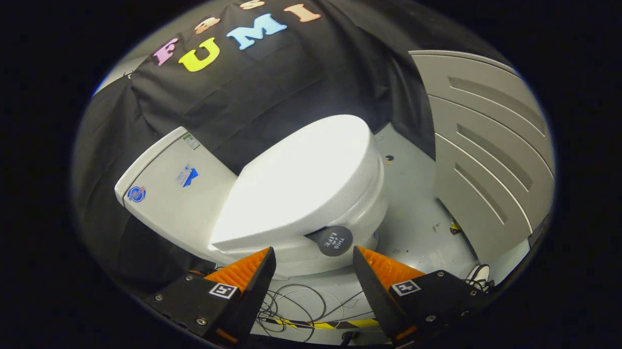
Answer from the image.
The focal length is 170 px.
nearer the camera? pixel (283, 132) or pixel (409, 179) pixel (409, 179)
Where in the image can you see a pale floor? (417, 231)
